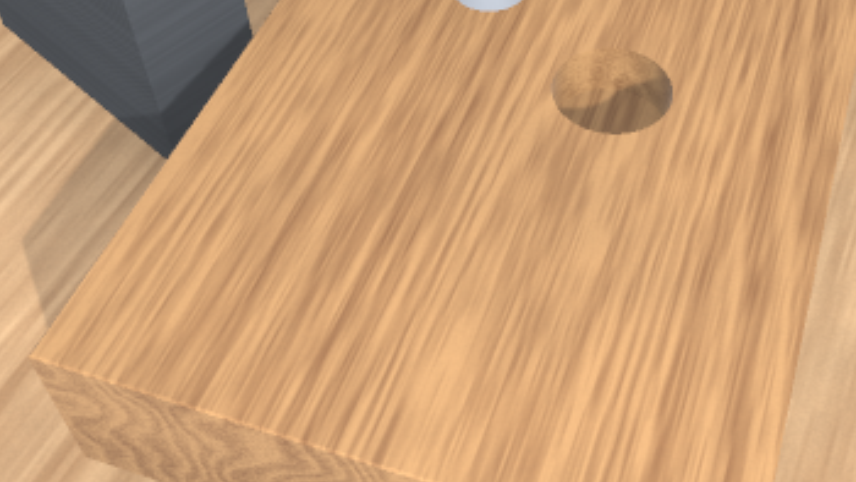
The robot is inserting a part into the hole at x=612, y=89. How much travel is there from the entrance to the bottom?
13 mm

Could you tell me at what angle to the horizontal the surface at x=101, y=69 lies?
90°

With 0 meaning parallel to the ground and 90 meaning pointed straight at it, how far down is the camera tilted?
52°

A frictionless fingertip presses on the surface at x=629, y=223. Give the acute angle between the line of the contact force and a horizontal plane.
90°

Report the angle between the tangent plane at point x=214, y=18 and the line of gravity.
0°

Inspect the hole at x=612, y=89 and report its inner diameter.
26 mm

